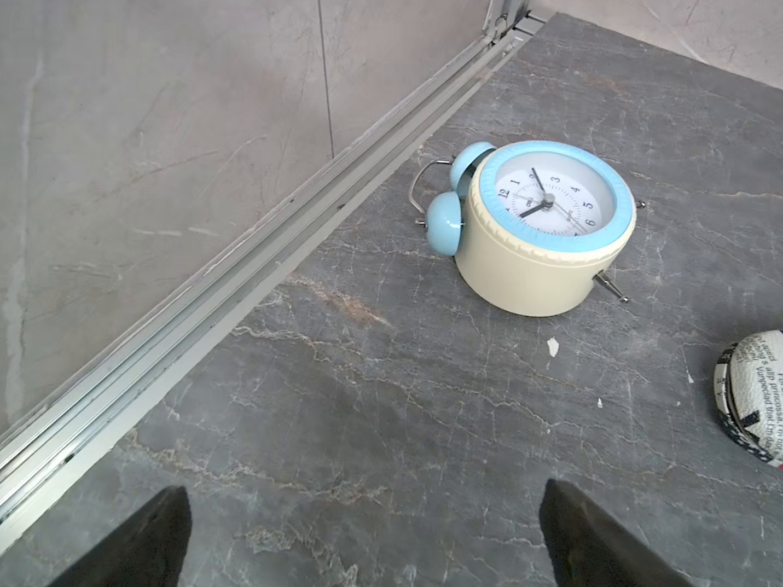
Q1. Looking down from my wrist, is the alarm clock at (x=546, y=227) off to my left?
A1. No

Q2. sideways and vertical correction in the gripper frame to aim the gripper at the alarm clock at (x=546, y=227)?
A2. It's 9.1 cm to the right and 3.6 cm up in the gripper's frame.

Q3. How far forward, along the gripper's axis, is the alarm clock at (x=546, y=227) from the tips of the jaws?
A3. Looks like 11.9 cm.

